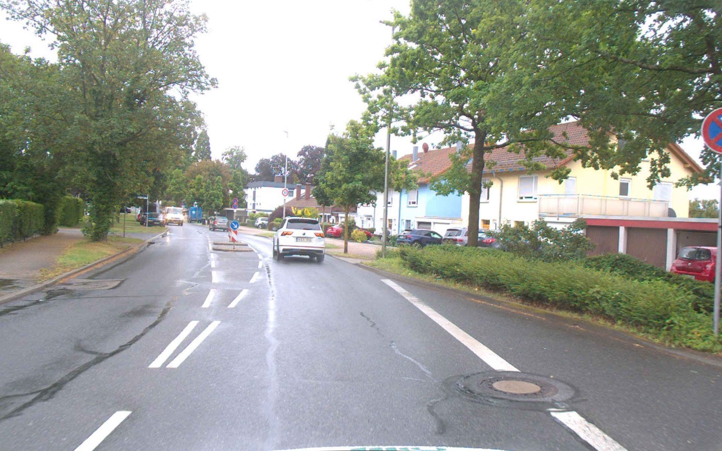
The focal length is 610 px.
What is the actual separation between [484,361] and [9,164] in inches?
1308

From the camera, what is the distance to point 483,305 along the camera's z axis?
11.4 meters

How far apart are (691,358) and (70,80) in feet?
71.6

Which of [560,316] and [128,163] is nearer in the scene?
[560,316]

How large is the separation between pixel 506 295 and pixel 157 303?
6.67 meters

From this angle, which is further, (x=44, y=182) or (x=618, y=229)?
(x=44, y=182)

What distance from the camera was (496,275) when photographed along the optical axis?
12.4 metres

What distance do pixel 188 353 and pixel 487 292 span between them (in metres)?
7.19

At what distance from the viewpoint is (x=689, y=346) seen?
778 cm

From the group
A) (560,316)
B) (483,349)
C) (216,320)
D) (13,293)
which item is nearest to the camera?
(483,349)

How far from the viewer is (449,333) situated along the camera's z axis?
8.55m

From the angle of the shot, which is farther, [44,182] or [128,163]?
[44,182]

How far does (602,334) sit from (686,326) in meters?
1.13

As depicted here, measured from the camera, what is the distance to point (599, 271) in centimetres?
974

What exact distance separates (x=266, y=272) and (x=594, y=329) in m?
11.1

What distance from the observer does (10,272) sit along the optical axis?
15247 millimetres

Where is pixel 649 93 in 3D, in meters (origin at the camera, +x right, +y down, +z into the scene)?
(6.83, -2.95, 14.67)

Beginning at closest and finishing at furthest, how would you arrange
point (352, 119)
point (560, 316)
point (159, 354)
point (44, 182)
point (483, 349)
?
point (159, 354) < point (483, 349) < point (560, 316) < point (352, 119) < point (44, 182)

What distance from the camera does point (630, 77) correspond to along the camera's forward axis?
11.4 meters

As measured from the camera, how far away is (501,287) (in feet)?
42.5

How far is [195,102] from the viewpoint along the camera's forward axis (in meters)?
26.0

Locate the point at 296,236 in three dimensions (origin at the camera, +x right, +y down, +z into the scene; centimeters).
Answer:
(-259, 52, 2233)

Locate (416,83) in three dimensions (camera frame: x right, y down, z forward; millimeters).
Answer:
(1550, -4097, 18894)
